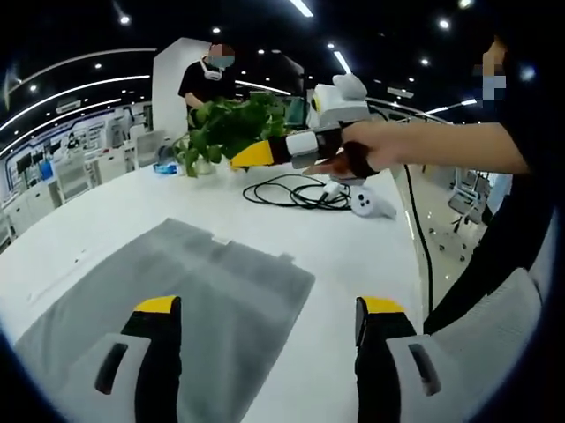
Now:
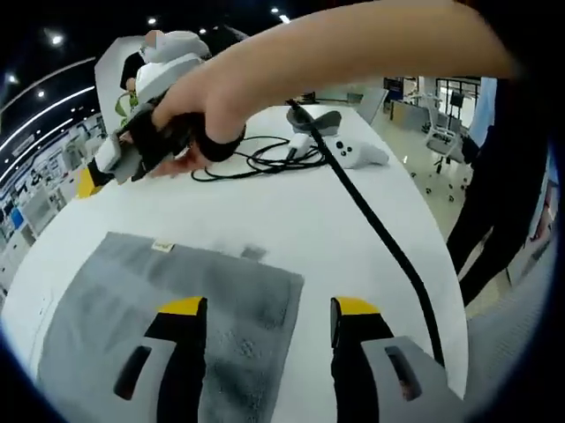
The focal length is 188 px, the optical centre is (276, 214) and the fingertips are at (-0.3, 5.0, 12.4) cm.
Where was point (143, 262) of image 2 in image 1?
[203, 247]
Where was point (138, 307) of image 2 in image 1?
[195, 278]
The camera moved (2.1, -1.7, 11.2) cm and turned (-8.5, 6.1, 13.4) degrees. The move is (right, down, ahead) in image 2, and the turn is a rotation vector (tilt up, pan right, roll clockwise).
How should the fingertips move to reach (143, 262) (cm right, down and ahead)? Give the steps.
Match in image 1: (203, 247)
Lens distortion: too large to triangulate
Depth by eye ≈ 19.2 cm
Right of the camera ≈ -17.2 cm
Down from the camera ≈ 6.2 cm
Offset = (right, down, depth) - fingertips = (-17.2, 6.2, 19.2) - (-0.3, 5.0, 12.4) = (-16.9, 1.2, 6.8) cm
Is that point where the fingertips would close? no
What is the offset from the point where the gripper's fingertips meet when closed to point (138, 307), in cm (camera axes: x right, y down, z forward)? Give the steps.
Match in image 1: (195, 278)
Lens distortion: too large to triangulate
Depth by eye ≈ 14.1 cm
Right of the camera ≈ -14.9 cm
Down from the camera ≈ 10.1 cm
Offset = (right, down, depth) - fingertips = (-14.9, 10.1, 14.1) - (-0.3, 5.0, 12.4) = (-14.6, 5.1, 1.7) cm
Is that point where the fingertips would close? no
